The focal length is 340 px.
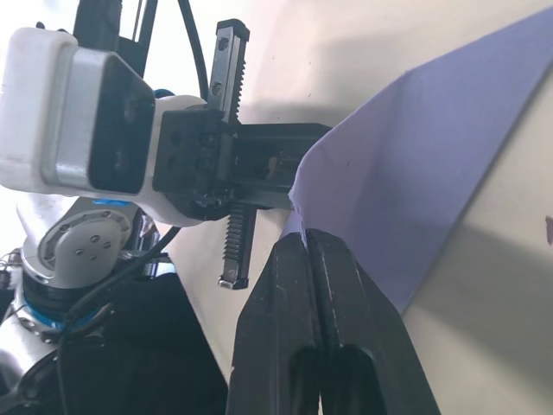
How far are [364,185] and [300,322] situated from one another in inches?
2.77

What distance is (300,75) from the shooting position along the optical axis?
0.21m

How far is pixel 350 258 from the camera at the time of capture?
0.246ft

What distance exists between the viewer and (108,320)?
1.016 ft

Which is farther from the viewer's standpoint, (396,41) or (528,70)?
(396,41)

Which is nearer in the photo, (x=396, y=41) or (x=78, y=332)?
(x=396, y=41)

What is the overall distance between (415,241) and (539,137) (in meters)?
0.05

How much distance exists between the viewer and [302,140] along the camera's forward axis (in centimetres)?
13.7

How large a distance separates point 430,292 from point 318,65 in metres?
0.14

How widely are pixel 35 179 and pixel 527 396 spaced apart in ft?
0.49

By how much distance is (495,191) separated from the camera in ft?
0.34

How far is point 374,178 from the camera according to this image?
118 millimetres

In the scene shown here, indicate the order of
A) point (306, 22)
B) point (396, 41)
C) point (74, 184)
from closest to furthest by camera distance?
point (74, 184)
point (396, 41)
point (306, 22)

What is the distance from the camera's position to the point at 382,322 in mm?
62

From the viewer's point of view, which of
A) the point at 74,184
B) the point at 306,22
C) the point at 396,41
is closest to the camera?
the point at 74,184

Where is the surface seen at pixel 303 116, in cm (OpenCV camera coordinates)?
(1.6, -5.3, 19.8)

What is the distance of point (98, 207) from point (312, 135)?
0.15 m

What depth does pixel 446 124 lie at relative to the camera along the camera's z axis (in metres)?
0.11

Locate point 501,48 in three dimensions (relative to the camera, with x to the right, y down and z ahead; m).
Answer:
(0.068, -0.048, 0.101)

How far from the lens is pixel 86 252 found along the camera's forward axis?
8.53 inches

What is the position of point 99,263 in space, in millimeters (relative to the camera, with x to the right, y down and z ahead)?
(-123, 40, 232)

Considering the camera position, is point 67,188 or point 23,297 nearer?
point 67,188

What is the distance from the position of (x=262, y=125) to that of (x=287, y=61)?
90 millimetres
